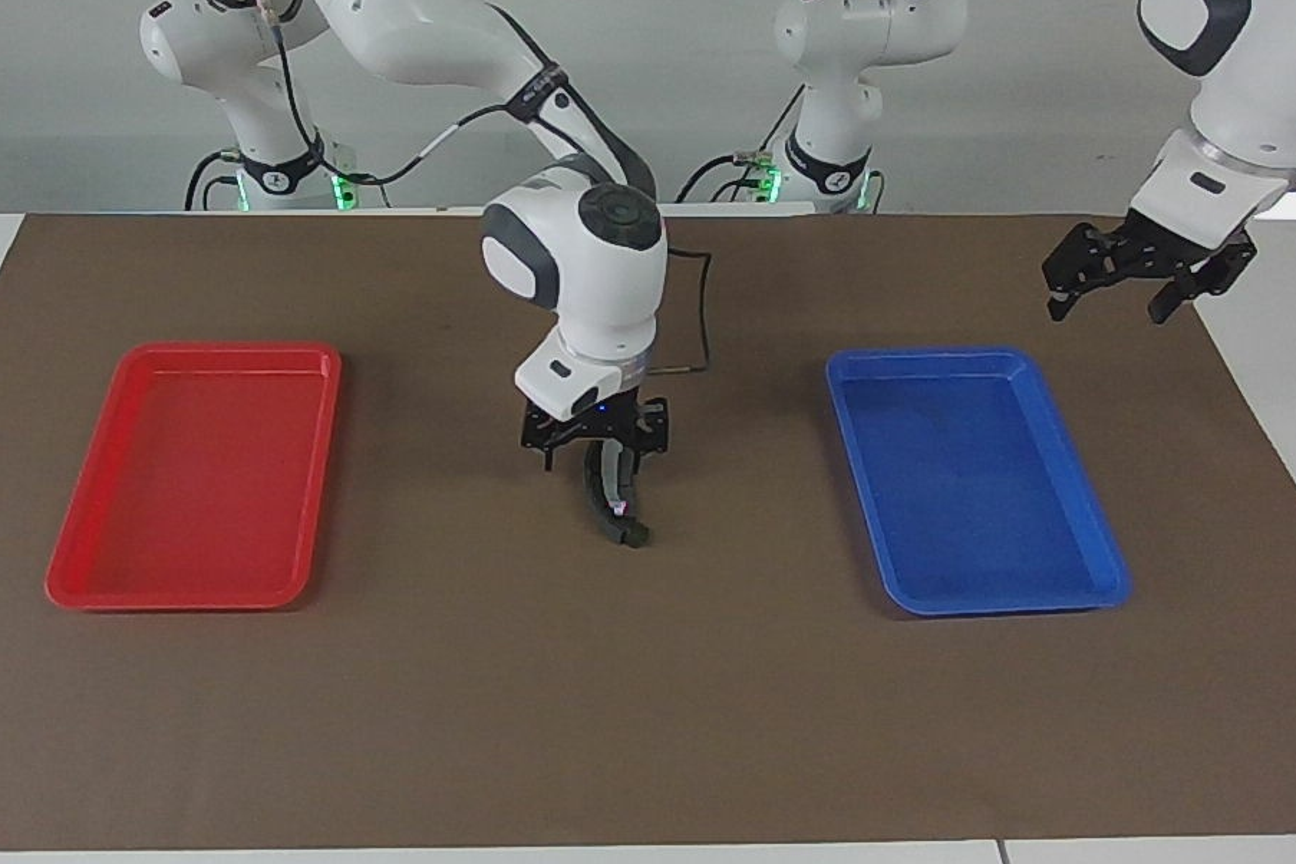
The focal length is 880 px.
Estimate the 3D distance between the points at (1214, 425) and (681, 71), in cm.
113.4
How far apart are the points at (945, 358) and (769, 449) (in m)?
0.26
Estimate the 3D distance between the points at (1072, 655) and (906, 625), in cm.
16.7
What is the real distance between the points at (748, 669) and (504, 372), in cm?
44.6
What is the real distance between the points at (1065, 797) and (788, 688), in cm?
26.2
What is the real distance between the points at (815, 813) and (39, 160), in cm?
194.0
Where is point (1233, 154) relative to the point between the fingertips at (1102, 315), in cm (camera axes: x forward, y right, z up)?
-19.2, -2.8, 9.6
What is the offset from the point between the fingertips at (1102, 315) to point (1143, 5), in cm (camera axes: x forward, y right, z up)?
-15.3, -6.5, 21.6
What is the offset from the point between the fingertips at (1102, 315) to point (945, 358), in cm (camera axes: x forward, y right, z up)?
27.9, -2.2, -3.1
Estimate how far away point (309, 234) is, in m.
1.21
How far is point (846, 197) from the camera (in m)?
1.35
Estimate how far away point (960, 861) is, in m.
0.78
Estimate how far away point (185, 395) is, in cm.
105.4
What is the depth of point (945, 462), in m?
1.02
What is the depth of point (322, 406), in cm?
103.3
